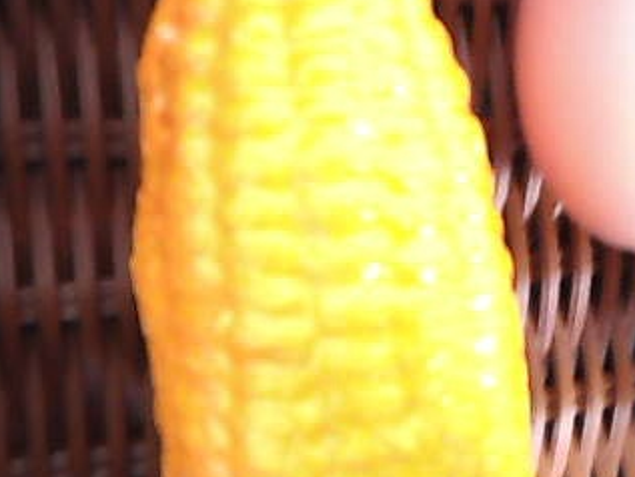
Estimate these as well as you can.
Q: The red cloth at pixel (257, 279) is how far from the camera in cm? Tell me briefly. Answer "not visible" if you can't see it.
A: not visible
Q: I want to know how far the spot at (377, 99) is from the camera. Use cm. Answer in a sentence.
A: The estimated depth of the spot at (377, 99) from the camera is 8.7 centimetres.
Q: How far into the scene is the corn at pixel (337, 373), counting from the camera in cm? Answer in a sentence. Answer "not visible" if you can't see it.
A: The corn at pixel (337, 373) lies at roughly 8.1 centimetres from the camera.
